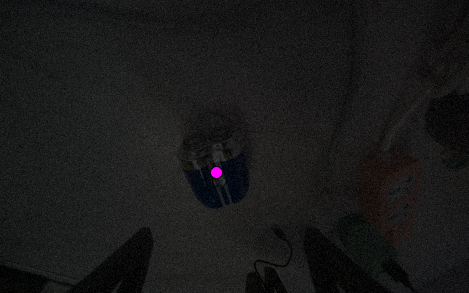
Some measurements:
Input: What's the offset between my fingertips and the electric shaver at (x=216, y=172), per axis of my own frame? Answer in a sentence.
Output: Getting the fingertips onto the electric shaver at (x=216, y=172) requires moving 0.5 inches left, 0.4 inches up and 1.8 inches forward.
